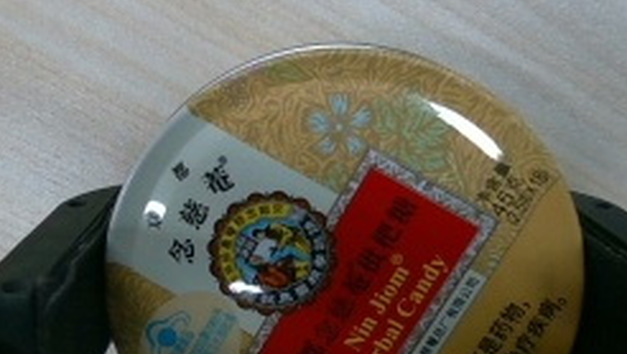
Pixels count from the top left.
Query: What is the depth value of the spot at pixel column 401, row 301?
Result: The spot at pixel column 401, row 301 sits about 72 millimeters away.
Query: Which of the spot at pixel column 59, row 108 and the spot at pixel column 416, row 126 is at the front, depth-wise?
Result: The spot at pixel column 416, row 126 is nearer.
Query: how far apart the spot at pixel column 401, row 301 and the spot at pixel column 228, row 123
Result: Roughly 32 millimeters.
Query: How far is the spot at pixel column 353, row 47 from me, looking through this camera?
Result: Roughly 68 millimeters.
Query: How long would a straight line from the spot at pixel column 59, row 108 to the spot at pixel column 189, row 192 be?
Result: ~46 millimeters
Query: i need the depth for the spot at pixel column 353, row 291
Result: Maybe 71 millimeters.
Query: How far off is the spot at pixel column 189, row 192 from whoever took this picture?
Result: Looks like 69 millimeters.
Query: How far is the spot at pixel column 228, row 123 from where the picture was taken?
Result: Around 67 millimeters.
